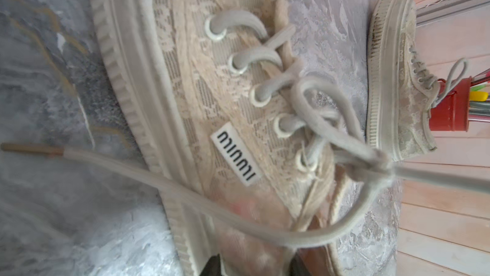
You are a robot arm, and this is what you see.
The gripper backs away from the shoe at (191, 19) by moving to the right.
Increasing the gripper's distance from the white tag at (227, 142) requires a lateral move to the right.
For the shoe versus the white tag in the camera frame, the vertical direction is up.
